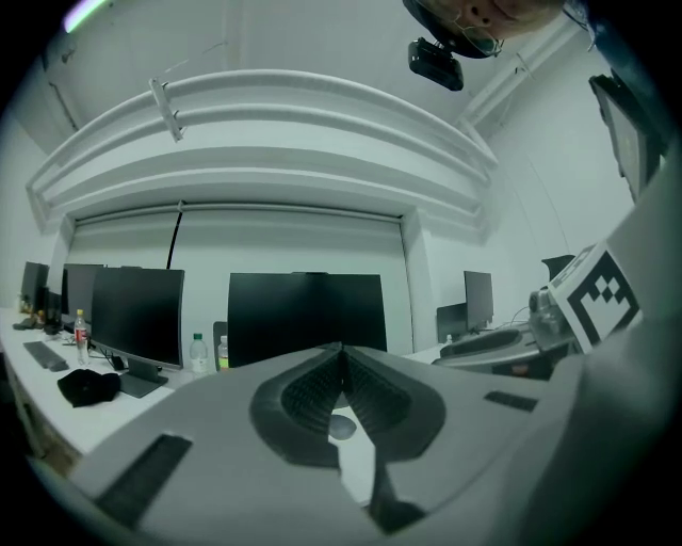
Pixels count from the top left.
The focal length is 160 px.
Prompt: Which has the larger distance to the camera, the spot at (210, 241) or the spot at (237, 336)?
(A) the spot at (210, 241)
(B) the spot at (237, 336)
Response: (A) the spot at (210, 241)

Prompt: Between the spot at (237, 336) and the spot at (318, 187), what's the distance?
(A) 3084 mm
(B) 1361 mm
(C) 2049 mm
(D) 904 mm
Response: (D) 904 mm

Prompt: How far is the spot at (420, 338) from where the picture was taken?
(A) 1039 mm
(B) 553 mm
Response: (A) 1039 mm

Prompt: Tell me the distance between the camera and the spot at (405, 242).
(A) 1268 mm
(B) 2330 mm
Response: (A) 1268 mm

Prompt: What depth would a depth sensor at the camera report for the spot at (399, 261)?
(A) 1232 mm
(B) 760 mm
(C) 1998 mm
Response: (A) 1232 mm

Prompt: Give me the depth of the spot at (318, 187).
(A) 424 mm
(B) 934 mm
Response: (B) 934 mm

